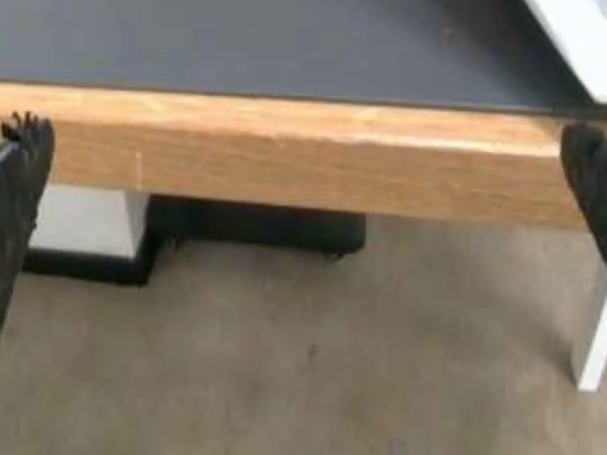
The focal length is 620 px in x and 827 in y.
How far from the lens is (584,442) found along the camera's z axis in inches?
40.50

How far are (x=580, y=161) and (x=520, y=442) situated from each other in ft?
3.23

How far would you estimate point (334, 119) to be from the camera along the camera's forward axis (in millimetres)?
212

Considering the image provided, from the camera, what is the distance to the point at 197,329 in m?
1.16

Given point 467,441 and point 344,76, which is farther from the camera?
point 467,441

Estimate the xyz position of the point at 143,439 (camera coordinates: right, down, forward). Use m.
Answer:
(-0.265, 0.259, 1.033)

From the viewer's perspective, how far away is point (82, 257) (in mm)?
1208

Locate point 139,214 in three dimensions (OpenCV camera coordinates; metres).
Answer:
(-0.324, -0.022, 1.204)

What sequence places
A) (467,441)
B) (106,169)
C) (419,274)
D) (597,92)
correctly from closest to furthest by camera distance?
1. (597,92)
2. (106,169)
3. (467,441)
4. (419,274)

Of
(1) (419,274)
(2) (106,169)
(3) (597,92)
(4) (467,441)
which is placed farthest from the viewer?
(1) (419,274)

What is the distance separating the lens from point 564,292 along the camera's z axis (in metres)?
1.21

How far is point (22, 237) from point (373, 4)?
7.03 inches

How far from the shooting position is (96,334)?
114.9cm

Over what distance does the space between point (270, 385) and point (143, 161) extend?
2.939ft

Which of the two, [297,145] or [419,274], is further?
[419,274]

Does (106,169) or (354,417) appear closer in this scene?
(106,169)

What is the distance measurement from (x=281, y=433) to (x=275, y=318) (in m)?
0.18

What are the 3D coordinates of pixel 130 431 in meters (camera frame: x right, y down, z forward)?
(-0.289, 0.252, 1.039)

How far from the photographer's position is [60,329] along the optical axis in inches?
45.53

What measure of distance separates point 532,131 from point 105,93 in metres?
0.15

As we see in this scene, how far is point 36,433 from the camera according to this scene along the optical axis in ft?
3.40

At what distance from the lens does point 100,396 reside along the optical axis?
3.531ft

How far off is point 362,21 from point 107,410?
939 millimetres
